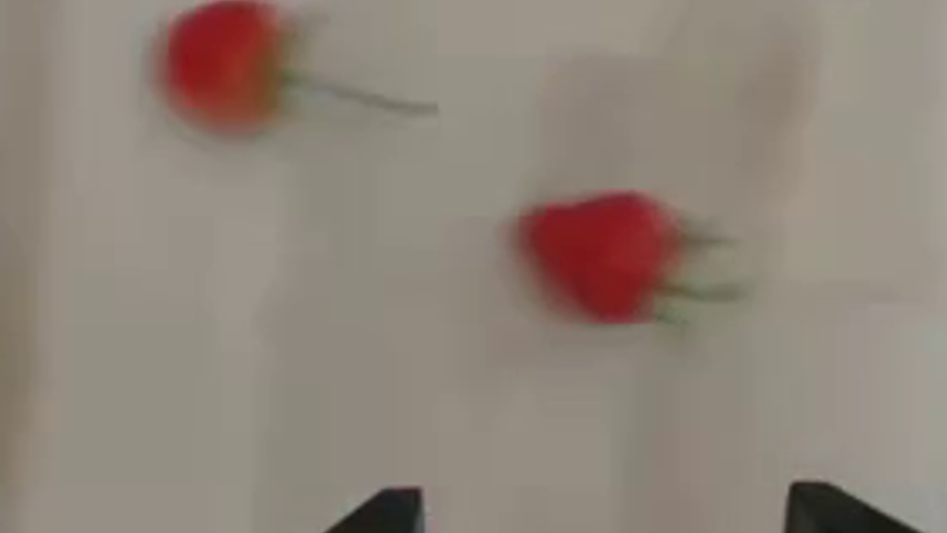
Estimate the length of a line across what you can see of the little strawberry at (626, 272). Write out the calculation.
Physical size ≈ 2.9 cm
Edge pixels: (611, 195), (636, 321)
Apparent size = sqrt((636 - 611)^2 + (321 - 195)^2) = 128 px
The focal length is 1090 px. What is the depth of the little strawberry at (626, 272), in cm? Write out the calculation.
Depth = focal length * physical size / apparent size = 1090 * 2.9 / 128 = 24.7 cm
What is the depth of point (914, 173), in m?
0.318
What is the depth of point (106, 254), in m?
0.220
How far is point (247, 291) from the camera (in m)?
0.234
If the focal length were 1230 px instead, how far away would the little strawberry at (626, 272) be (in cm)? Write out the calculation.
Depth = focal length * physical size / apparent size = 1230 * 2.9 / 128 = 27.9 cm
